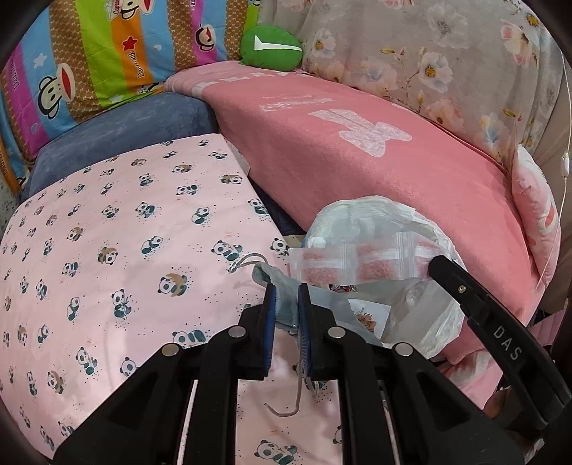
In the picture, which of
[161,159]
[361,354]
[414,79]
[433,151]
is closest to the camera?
[361,354]

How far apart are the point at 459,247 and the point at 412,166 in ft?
0.648

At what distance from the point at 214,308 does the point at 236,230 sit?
10.7cm

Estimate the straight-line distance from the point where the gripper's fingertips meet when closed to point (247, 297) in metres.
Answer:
0.106

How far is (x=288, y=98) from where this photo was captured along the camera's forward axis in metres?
0.567

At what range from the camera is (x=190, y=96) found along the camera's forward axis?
2.237ft

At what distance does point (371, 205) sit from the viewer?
0.335 m

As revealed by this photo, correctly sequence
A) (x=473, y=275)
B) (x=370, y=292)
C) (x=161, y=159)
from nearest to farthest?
(x=473, y=275)
(x=161, y=159)
(x=370, y=292)

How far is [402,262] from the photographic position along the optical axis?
15.4 cm

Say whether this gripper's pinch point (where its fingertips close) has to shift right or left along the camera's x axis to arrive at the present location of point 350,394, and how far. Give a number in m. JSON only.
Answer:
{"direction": "right", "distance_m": 0.018}

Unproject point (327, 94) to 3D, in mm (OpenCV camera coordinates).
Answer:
(146, -499, 675)

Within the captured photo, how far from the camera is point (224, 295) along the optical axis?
0.219 m

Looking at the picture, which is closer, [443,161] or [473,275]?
[473,275]

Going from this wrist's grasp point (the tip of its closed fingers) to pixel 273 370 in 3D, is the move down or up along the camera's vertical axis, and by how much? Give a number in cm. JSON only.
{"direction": "down", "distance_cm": 9.4}

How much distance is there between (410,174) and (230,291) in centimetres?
38.2

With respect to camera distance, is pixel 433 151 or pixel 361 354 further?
pixel 433 151

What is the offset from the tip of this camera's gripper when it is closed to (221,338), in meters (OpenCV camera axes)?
(-0.024, 0.004, -0.059)

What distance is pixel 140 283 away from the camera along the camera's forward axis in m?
0.209

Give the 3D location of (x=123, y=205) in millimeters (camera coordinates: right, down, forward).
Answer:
(-261, -44, 280)

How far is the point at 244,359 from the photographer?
2.64 inches

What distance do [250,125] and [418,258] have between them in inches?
20.68

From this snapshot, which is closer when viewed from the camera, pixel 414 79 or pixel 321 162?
pixel 321 162

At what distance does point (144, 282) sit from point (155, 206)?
0.129 m

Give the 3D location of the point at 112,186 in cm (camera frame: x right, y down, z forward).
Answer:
(-32.0, -8.4, 30.4)

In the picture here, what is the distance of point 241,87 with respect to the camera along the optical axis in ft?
1.999

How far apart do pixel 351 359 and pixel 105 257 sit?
1.003 feet

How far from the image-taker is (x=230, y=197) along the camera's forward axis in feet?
1.043
